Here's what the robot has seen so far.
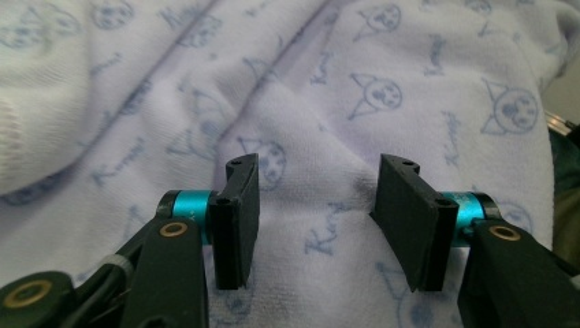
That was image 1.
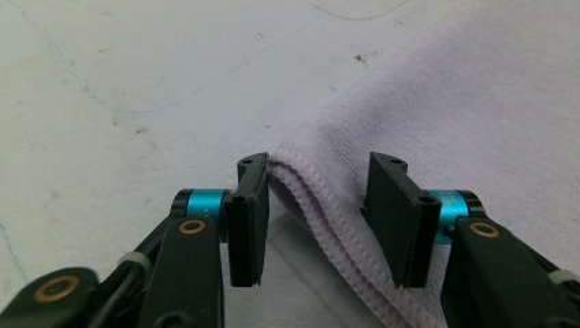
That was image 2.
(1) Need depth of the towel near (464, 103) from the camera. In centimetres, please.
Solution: 12.8
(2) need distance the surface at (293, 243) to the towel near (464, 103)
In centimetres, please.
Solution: 9.5
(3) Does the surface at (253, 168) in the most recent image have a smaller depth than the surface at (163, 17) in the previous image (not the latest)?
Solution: yep
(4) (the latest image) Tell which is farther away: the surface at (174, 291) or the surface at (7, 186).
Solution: surface at (7, 186)
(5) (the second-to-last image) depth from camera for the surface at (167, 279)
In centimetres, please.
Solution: 5.6
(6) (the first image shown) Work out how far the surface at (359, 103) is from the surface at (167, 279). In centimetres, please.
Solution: 12.7
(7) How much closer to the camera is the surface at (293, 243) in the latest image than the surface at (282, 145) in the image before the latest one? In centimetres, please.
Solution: 2.6
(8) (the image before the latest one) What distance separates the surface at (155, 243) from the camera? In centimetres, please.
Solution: 6.5
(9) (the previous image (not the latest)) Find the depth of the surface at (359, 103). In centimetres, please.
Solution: 15.4
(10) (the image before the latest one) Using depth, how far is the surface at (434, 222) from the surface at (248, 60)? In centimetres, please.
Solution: 12.5
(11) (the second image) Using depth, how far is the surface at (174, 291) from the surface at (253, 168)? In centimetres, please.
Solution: 4.0
